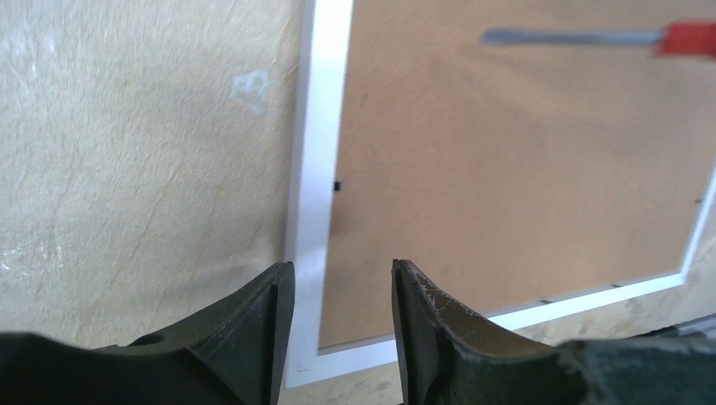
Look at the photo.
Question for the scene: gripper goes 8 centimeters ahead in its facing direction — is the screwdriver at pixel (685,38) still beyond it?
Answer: no
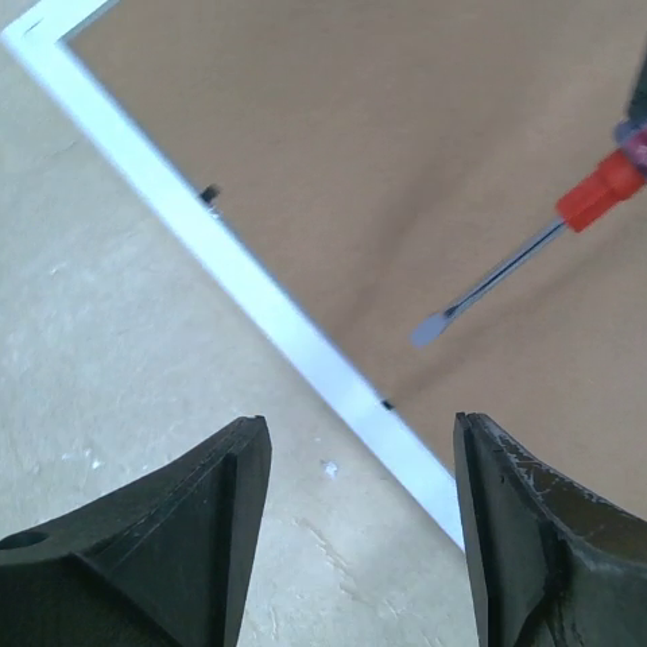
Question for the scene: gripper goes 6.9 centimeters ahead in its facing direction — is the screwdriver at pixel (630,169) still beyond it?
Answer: no
